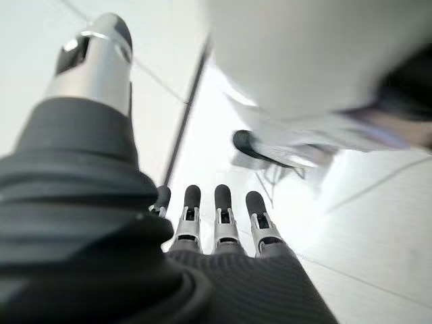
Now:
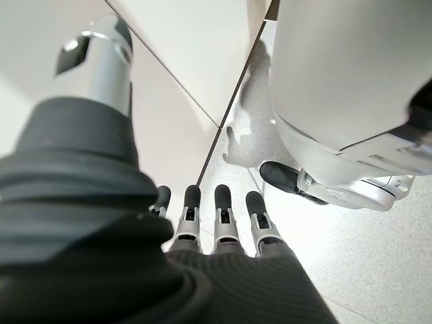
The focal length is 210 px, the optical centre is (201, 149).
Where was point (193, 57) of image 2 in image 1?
[133, 23]
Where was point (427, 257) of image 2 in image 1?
[384, 207]
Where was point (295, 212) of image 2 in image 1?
[261, 178]
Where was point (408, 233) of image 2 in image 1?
[364, 186]
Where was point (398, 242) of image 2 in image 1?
[355, 195]
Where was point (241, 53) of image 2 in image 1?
[195, 27]
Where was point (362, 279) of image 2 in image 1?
[324, 233]
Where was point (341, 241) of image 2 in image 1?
[303, 200]
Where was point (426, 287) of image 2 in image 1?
[385, 236]
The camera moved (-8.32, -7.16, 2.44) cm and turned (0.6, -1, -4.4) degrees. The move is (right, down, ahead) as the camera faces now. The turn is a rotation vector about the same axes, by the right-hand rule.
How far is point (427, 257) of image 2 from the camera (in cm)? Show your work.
In image 1: (384, 207)
Lens distortion: too large to triangulate
Depth by eye ≈ 51.4 cm
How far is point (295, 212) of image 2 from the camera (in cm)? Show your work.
In image 1: (261, 178)
Lens distortion: small
With the camera's turn undone = (261, 178) rotated by (-0.6, 1, 4.4) degrees = (263, 185)
Disparity in x = 263 - 295 = -32 px
Pixels from centre = 263 - 201 = 62 px
Depth = (focal length · move right - pixels from centre · move ahead) / disparity = (210 · (-8.32) - 62 · 2.44) / (-32) = (-1747.2 - 151.28) / (-32) = -1898.48 / (-32) = 59.3 cm
